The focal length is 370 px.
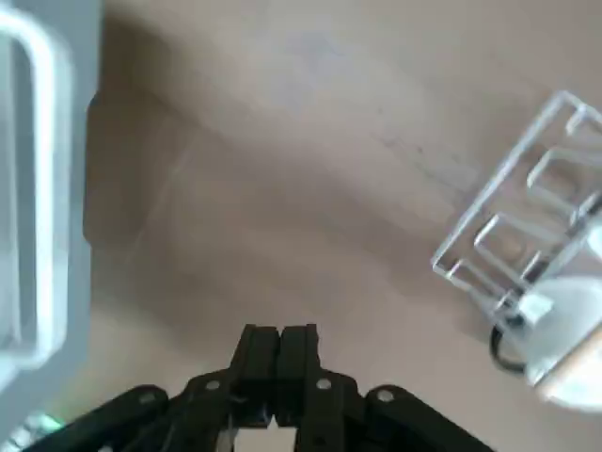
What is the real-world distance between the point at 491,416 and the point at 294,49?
54.8 cm

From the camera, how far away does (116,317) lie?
0.481m

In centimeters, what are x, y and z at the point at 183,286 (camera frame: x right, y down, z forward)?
(-15.3, 7.2, 46.3)

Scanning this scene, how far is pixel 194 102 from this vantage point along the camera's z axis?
392mm

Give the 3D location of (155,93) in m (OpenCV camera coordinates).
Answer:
(-0.160, -0.147, 0.390)

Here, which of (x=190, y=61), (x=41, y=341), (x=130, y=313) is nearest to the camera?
(x=41, y=341)

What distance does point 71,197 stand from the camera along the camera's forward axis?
17.3 centimetres

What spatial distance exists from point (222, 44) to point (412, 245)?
30.6cm

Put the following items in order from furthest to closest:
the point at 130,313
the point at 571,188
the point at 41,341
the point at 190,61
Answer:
1. the point at 130,313
2. the point at 571,188
3. the point at 190,61
4. the point at 41,341

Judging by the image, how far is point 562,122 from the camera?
1.267 feet

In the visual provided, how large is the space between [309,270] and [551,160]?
300 millimetres

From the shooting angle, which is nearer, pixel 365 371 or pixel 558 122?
pixel 558 122

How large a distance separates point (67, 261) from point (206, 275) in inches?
11.09

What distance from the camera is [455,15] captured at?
14.12 inches

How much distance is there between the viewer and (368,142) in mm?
400

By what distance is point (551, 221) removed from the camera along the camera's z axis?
419 mm

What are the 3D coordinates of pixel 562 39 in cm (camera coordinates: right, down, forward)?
(25.9, -19.2, 36.3)

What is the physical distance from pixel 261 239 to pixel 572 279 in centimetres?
32.7

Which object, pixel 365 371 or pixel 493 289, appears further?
pixel 365 371

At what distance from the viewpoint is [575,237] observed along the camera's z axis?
42.2 centimetres

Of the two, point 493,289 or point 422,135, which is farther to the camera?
point 493,289

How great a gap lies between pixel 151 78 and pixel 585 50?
0.447 meters

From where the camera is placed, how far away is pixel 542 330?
339mm
